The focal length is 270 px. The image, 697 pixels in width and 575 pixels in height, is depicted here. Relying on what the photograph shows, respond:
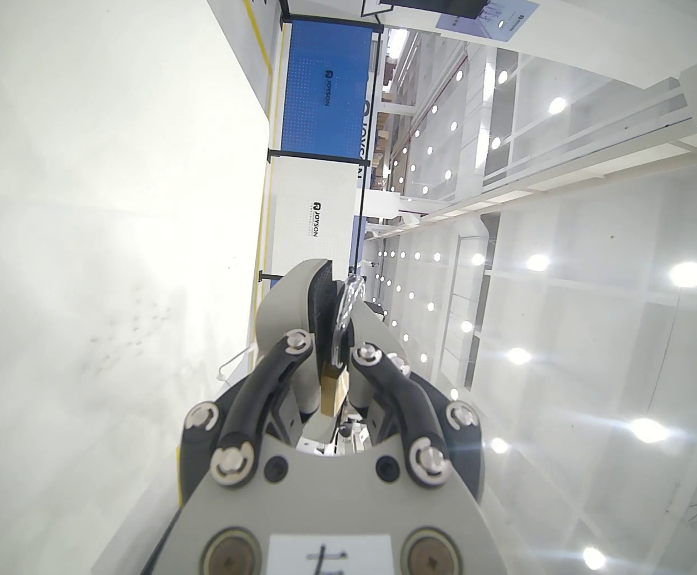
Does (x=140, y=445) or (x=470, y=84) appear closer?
(x=140, y=445)

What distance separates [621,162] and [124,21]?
13.791 ft

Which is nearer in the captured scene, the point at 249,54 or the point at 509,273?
the point at 249,54

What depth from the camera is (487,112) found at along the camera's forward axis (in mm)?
5379

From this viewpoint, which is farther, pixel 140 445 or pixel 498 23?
pixel 498 23

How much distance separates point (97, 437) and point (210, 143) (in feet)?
1.25

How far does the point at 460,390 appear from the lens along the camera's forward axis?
5.98 metres

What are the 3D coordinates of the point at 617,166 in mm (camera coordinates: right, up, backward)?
(3033, 1357, -2830)

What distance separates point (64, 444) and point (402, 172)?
9.12 meters

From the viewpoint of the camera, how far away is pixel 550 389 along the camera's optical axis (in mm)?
3924

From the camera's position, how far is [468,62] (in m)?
5.66

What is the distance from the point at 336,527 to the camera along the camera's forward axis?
0.07 metres

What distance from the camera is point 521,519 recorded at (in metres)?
4.14

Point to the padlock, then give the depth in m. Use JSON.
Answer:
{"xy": [329, 393], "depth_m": 0.143}

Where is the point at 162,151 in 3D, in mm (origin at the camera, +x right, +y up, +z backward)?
(-204, 149, -273)

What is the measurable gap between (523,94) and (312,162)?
191.48 inches

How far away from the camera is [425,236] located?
7727mm

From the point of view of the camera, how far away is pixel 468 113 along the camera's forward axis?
5804 millimetres
